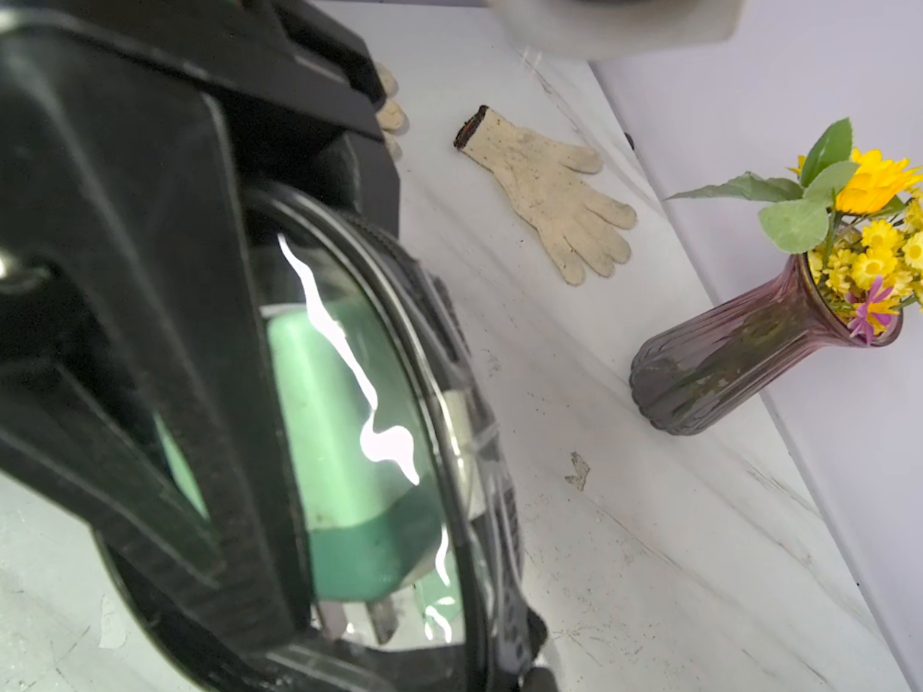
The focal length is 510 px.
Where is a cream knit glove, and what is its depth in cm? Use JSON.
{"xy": [531, 162], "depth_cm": 56.2}
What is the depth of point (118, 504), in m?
0.081
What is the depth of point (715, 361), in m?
0.444
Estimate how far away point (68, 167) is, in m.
0.052
